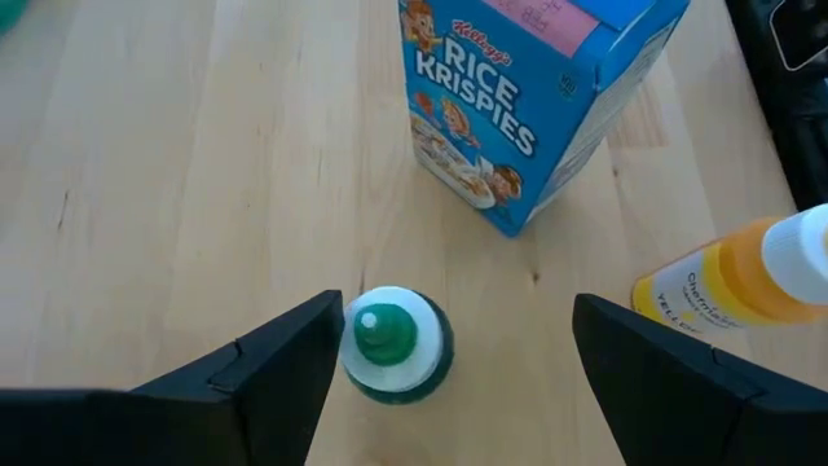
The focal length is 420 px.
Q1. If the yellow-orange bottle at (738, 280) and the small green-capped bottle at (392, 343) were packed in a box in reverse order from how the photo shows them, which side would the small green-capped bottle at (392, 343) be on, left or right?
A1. Right.

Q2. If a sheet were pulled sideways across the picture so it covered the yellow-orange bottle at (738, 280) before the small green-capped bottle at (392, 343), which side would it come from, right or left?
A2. Right.

